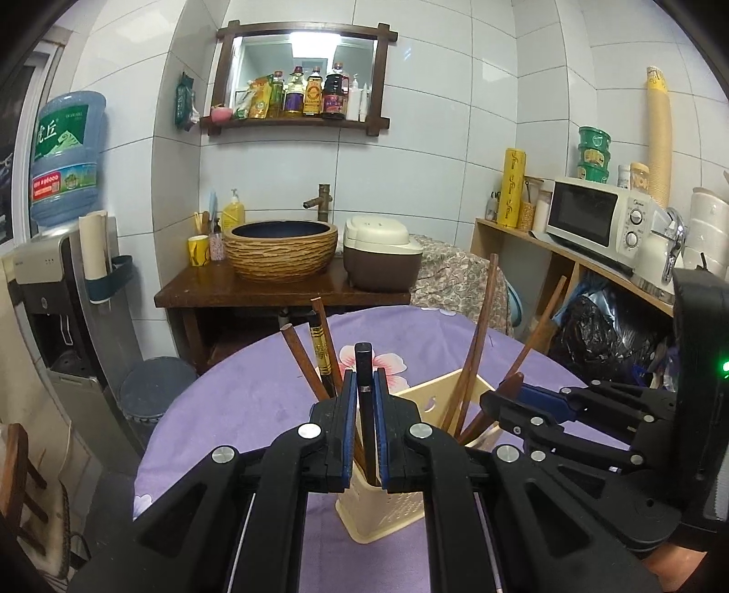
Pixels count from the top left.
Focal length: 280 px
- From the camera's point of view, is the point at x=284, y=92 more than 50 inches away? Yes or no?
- No
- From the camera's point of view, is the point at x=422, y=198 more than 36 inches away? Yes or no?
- Yes
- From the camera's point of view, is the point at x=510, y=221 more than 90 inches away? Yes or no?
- No
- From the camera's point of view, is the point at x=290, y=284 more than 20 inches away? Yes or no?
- Yes
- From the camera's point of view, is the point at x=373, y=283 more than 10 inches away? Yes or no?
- Yes
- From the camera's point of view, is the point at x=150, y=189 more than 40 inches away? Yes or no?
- No
